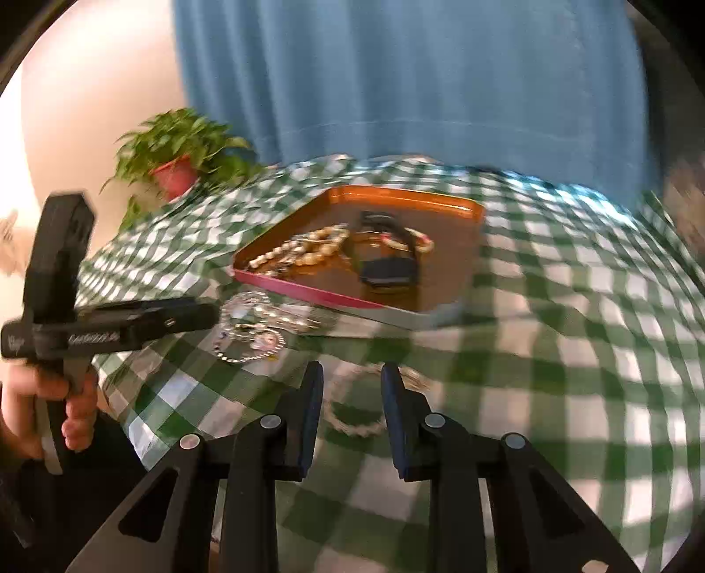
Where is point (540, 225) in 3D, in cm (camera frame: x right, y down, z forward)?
(25.9, -10.0, 29.3)

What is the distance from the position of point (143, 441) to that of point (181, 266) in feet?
0.884

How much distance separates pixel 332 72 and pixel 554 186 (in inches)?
22.37

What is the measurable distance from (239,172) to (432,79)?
52.5 cm

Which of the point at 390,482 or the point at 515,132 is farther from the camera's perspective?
the point at 515,132

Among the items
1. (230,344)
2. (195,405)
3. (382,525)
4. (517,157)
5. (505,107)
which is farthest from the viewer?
(517,157)

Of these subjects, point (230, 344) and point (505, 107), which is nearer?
point (230, 344)

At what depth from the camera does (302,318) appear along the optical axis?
0.215 metres

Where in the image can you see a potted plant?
[176,154]

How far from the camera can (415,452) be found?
64mm

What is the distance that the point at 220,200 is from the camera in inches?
20.47

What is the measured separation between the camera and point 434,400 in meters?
0.147

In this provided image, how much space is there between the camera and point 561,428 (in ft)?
0.358

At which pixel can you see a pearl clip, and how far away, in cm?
(251,325), 21.8 cm

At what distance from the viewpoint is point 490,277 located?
0.741ft

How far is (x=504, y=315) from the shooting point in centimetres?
19.1

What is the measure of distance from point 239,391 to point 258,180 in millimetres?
615

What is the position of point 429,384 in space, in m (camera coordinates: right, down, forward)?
(0.049, 0.052, 0.156)

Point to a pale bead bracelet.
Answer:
[356,405]

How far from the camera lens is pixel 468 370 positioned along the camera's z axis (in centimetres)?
15.7
